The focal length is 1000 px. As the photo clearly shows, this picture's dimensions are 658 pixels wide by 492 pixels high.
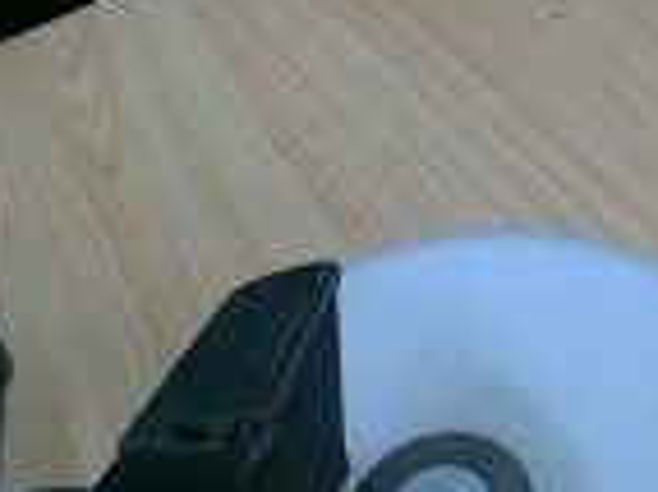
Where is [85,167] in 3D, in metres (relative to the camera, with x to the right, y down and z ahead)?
(-0.089, -0.029, 0.398)

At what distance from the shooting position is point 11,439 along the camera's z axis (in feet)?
1.004

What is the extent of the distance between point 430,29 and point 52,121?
156mm

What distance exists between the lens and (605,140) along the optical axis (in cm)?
31.7

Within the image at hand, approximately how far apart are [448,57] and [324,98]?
0.161 feet

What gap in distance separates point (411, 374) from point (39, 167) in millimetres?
335

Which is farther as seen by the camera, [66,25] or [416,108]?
[66,25]

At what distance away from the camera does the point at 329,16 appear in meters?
0.427

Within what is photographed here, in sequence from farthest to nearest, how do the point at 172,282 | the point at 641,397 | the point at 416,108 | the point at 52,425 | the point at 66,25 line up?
1. the point at 66,25
2. the point at 416,108
3. the point at 172,282
4. the point at 52,425
5. the point at 641,397

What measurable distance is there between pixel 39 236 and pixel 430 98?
146 mm

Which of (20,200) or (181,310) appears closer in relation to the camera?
(181,310)

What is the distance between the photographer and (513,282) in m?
0.099

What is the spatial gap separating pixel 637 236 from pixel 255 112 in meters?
0.166

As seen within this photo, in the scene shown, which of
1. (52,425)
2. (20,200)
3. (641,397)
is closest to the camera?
(641,397)

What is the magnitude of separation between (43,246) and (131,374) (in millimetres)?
82

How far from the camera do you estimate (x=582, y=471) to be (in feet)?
0.272

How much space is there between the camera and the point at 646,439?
8.3 cm

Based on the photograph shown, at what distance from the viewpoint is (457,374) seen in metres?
0.094

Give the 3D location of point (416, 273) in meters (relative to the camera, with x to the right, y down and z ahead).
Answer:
(0.009, 0.003, 0.105)

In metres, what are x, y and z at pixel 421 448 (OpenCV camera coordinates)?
(0.009, 0.018, 0.090)

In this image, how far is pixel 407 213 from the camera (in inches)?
12.65

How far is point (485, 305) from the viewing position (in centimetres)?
9.8
